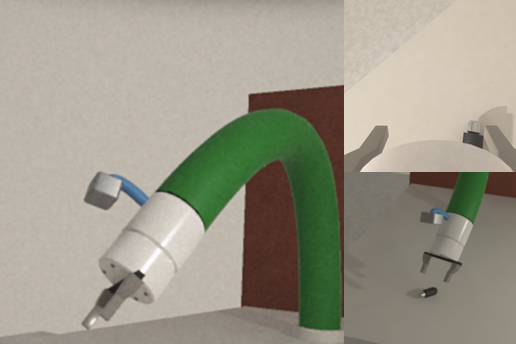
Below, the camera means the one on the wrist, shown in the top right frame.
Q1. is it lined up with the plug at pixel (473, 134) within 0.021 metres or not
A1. no

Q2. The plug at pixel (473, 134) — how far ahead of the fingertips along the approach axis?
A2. approximately 0.036 metres

